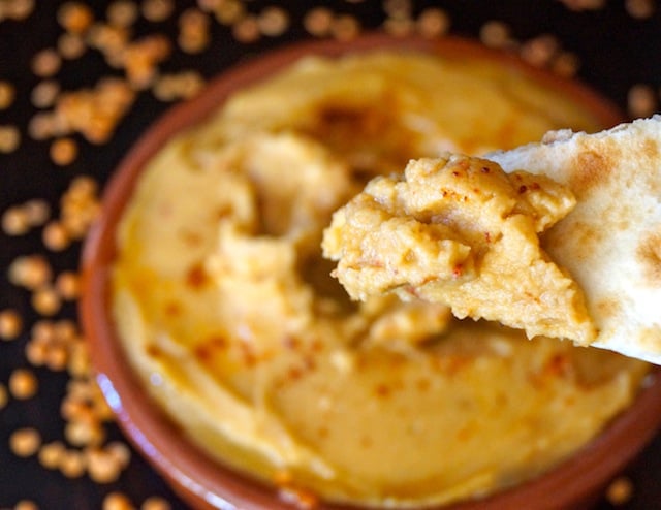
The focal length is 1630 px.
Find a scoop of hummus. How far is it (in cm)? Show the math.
Pixel: (461, 245)
Edges: (337, 212), (580, 290)
Apparent size = sqrt((580 - 337)**2 + (290 - 212)**2) = 255 px
True size ~ 3.8 cm
Distance from the camera = focal length * true size / apparent size = 1630 * 3.8 / 255 = 24.3 cm
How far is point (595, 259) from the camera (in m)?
0.244
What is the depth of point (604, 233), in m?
0.244
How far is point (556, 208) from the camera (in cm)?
23.8
